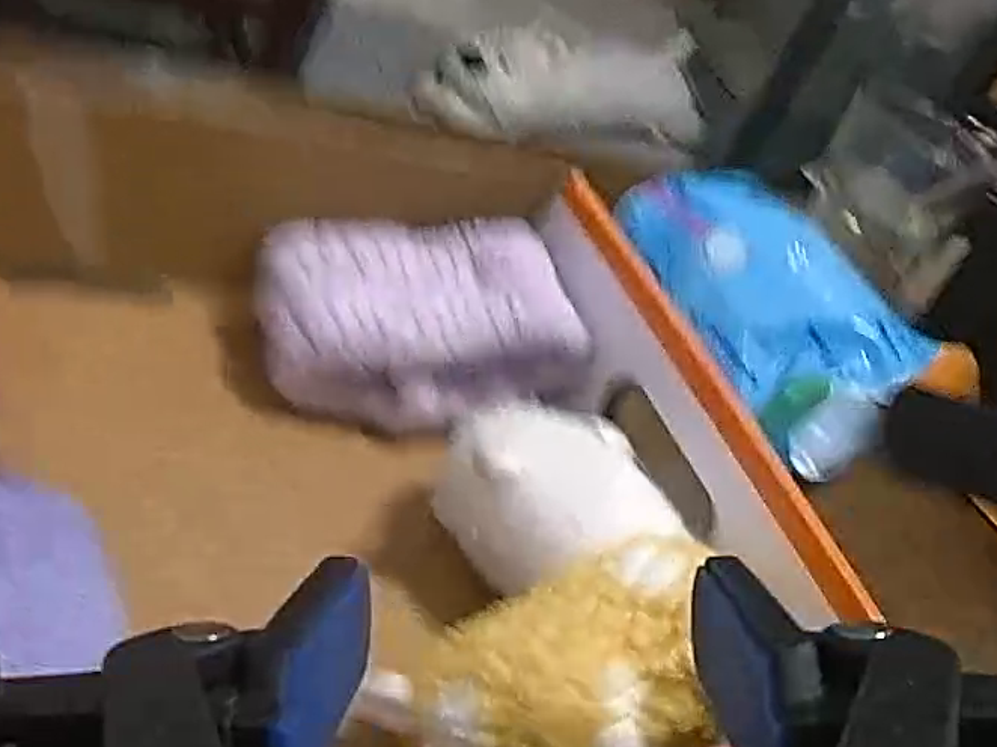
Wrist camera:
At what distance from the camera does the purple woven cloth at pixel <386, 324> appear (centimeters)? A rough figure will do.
33 centimeters
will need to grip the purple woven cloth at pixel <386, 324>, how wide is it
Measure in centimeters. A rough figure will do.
7 centimeters
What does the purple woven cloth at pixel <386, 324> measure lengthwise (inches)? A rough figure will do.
4 inches
